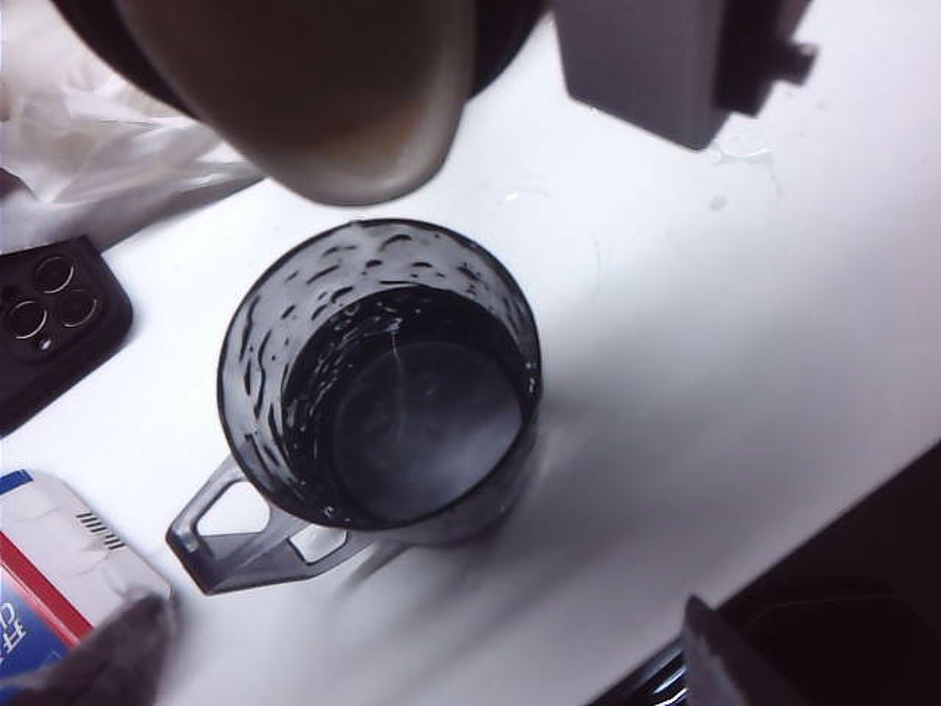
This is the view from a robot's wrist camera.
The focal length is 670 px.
Question: How far are you from the black phone at (63,302)? Measure from the fingertips.
Options: 23.7 cm | 13.3 cm
Answer: 23.7 cm

Question: How far from the tips of my gripper is the plastic bag at (103,161)?
Options: 36.1 cm | 24.6 cm
Answer: 24.6 cm

